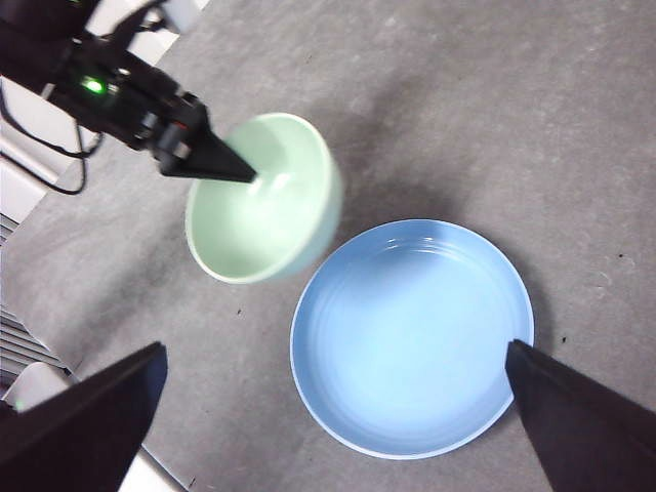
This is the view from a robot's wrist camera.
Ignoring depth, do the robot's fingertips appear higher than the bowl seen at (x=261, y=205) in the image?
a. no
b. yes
a

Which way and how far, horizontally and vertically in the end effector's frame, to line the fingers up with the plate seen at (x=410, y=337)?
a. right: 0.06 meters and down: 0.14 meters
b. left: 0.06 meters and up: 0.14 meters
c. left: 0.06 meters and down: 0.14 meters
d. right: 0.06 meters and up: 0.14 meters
a

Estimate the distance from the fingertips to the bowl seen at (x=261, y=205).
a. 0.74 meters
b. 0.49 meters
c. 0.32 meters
c

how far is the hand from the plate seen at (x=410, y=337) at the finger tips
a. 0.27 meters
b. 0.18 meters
a

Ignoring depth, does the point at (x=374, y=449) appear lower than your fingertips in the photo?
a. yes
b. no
a

